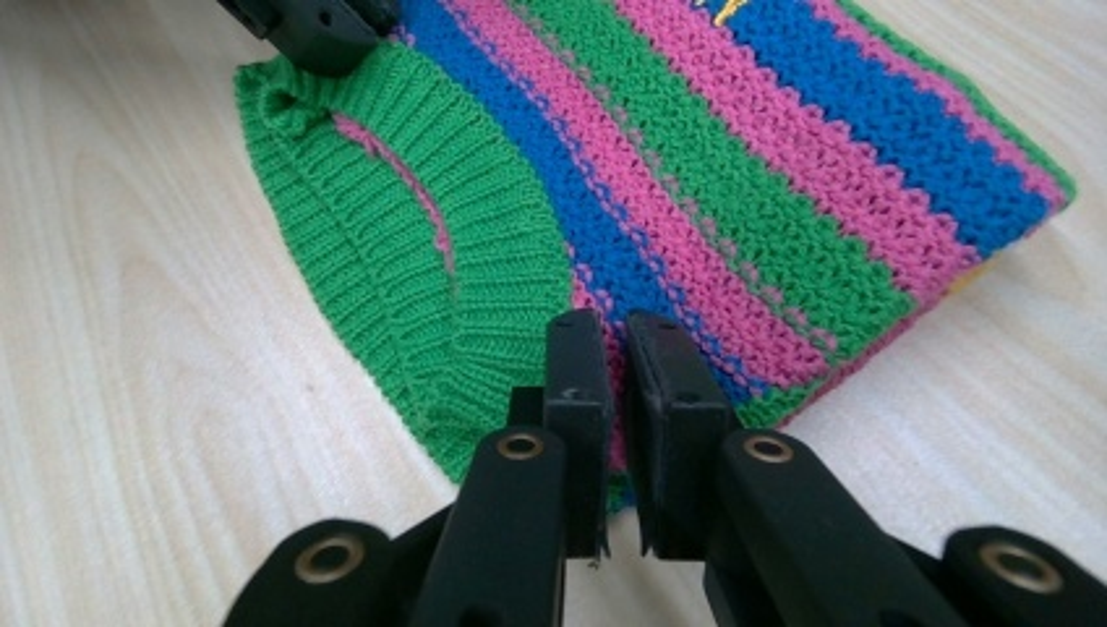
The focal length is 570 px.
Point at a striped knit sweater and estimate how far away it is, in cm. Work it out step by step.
Location: (716, 163)
Opposite edges: (300, 262), (1026, 141)
Size in the image = sqrt((1026 - 300)**2 + (262 - 141)**2) = 736 px
Real size ~ 13.7 cm
Distance = focal length * real size / size in the image = 570 * 13.7 / 736 = 10.6 cm
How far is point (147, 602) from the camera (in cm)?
11.7
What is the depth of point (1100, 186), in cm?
12.3
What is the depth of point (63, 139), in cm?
16.5
